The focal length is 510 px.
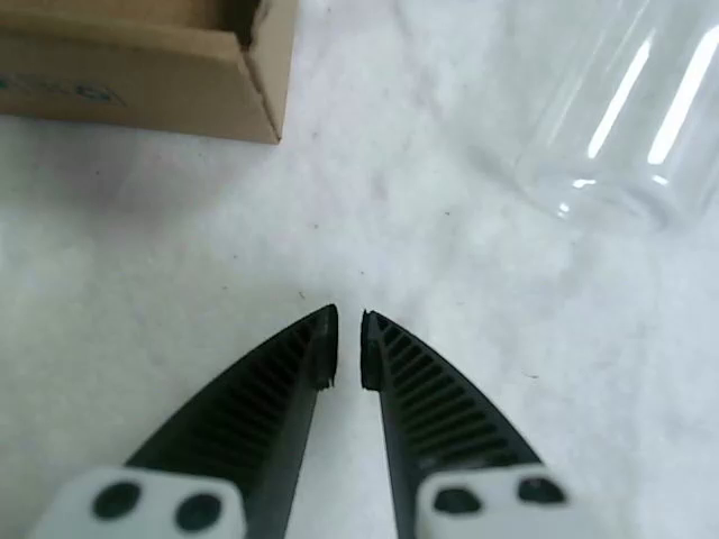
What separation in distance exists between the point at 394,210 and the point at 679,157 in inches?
3.34

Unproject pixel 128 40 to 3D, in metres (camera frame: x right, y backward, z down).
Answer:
(-0.041, -0.094, -0.041)

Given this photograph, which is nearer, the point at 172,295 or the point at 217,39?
the point at 217,39

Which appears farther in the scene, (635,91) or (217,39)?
(635,91)

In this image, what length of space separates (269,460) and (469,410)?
39mm

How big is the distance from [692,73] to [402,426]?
140 mm

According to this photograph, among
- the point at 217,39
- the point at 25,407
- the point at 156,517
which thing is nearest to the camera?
the point at 156,517

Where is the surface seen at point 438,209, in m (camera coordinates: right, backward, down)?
(0.025, -0.150, -0.016)

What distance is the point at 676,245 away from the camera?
0.149m

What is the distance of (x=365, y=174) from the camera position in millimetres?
151

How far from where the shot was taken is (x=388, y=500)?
0.461ft

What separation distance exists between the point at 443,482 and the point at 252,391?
0.139ft

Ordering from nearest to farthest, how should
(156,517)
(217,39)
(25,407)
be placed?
(156,517), (217,39), (25,407)

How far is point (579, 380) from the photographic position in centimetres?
14.5

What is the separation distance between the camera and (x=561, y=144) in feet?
0.496

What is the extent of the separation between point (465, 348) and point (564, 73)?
0.088 m

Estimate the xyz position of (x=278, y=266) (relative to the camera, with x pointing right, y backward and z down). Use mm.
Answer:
(-22, -148, 1)

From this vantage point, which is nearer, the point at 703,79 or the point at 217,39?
the point at 217,39

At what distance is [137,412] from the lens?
0.143 m

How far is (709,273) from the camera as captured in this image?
14.9 cm

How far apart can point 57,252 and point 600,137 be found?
16.1cm

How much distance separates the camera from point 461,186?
0.151 metres

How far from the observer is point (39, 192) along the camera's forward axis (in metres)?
0.149
